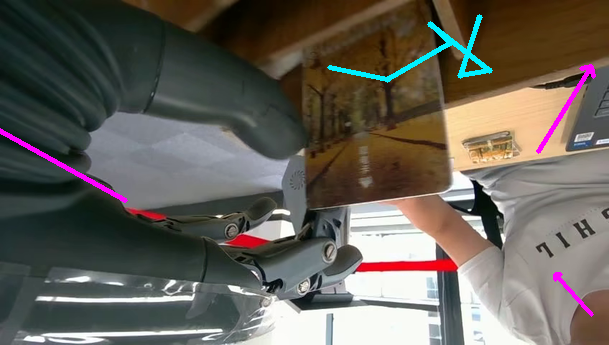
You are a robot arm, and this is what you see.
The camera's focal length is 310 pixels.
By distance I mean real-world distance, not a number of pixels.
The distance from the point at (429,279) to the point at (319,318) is 1.3 m.
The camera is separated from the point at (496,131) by 0.4 m.
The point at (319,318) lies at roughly 3.5 m from the camera.
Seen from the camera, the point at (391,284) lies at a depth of 3.3 m.
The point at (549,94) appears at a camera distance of 0.3 m.
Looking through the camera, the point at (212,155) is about 2.5 m away.
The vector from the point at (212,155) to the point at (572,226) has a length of 2.3 m.
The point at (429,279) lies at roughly 3.1 m from the camera.
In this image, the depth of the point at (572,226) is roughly 0.6 m.
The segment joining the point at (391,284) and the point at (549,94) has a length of 3.3 m.
